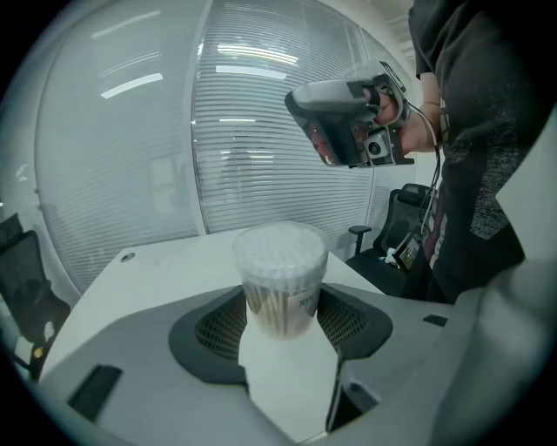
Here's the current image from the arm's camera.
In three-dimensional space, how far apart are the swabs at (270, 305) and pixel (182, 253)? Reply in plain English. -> Estimated: 45.3 centimetres.
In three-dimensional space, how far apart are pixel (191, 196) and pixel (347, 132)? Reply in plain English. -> Estimated: 51.0 centimetres.
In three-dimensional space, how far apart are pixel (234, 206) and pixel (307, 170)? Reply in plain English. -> Estimated: 37.9 centimetres.
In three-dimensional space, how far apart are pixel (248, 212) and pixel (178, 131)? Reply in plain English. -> Estimated: 42.4 centimetres.
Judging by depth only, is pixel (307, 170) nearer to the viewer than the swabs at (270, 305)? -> no
